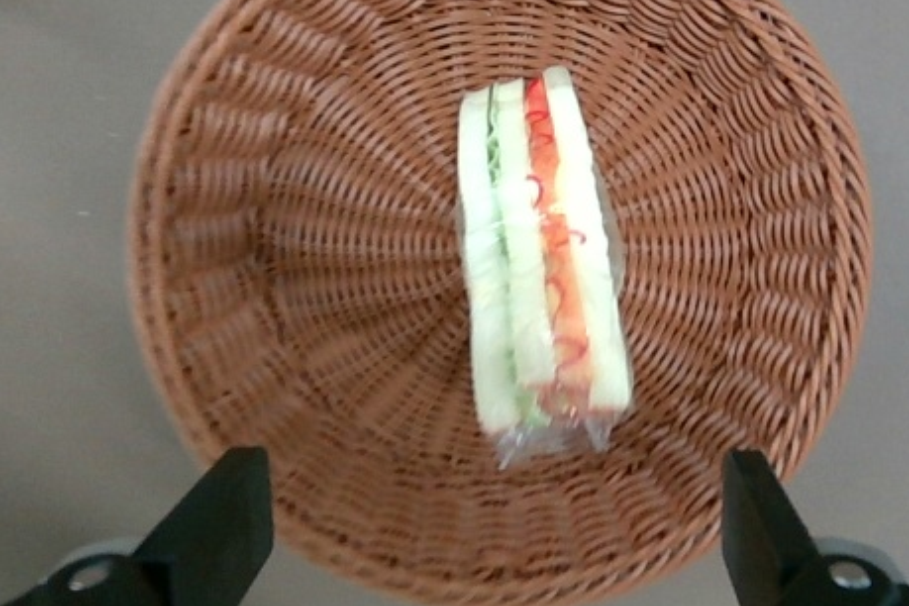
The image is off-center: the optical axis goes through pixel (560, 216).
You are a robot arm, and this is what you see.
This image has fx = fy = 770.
Identify the sandwich and give its position relative to the camera as x, y, z in millimetres, using the axes x forward, y right, z up. (250, -7, -15)
